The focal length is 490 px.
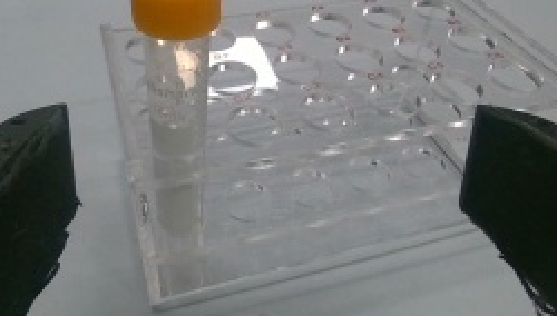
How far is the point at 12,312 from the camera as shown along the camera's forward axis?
7.0 cm

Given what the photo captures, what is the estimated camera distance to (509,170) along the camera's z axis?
3.66 inches

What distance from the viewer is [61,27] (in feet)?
0.971

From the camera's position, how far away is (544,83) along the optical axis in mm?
176

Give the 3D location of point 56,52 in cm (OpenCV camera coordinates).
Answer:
(-13.5, -6.4, 27.7)

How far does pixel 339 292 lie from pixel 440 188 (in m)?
0.054

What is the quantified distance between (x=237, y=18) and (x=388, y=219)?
10.6 centimetres

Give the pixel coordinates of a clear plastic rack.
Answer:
(368, 99)

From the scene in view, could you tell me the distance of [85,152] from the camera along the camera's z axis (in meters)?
0.226

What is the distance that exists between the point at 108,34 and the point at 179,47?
3.04 inches

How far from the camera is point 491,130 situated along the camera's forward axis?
0.315 ft

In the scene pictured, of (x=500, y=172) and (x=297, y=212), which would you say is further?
(x=297, y=212)

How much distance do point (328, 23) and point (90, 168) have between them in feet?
0.413

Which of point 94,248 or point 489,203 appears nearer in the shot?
point 489,203

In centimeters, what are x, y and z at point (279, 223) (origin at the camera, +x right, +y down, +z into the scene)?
(0.0, 2.3, 17.2)

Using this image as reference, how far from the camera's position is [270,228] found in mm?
172

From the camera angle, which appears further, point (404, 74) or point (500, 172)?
point (404, 74)

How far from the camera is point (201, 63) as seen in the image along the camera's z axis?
115 mm
